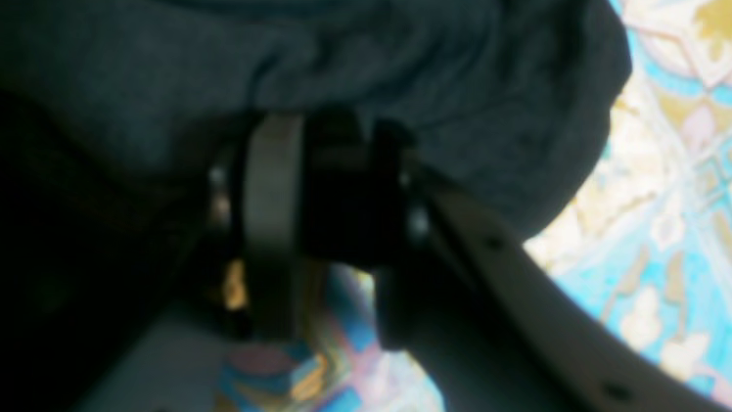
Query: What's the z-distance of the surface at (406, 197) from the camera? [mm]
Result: About 87mm from the camera.
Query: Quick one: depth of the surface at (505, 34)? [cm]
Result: It's about 12.1cm away.
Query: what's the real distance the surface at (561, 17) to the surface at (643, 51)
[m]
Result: Looks like 0.037m.
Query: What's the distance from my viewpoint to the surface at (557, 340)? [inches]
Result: 2.5in or so.
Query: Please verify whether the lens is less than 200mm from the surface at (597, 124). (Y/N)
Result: Y
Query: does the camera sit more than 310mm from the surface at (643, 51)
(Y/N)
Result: N
